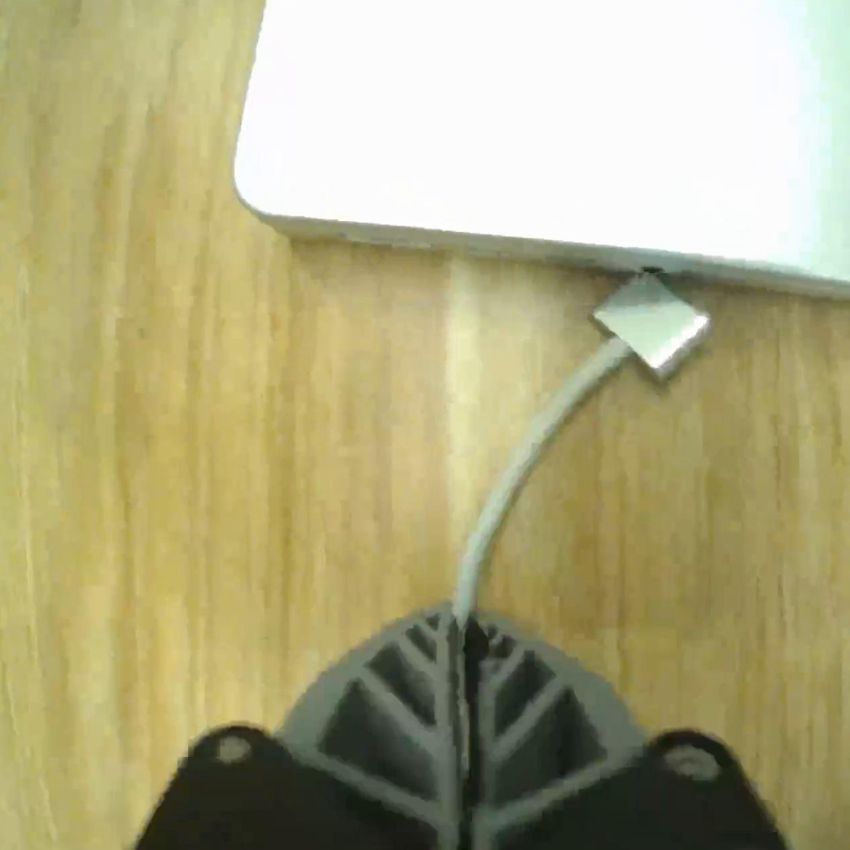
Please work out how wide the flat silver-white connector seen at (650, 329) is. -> 1.6 centimetres
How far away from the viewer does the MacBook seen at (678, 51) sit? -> 10.0 centimetres
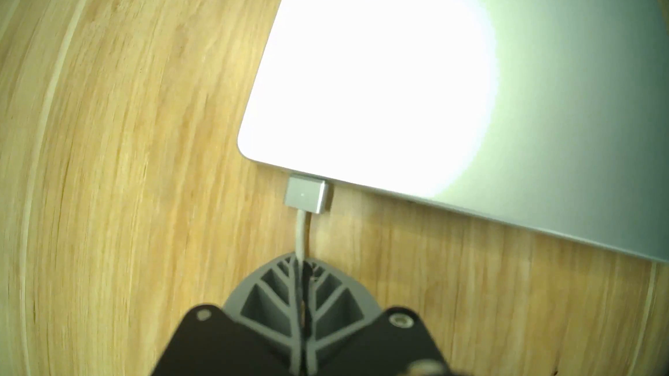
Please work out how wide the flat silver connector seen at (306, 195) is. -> 1.7 centimetres
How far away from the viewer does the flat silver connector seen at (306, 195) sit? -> 11.3 centimetres
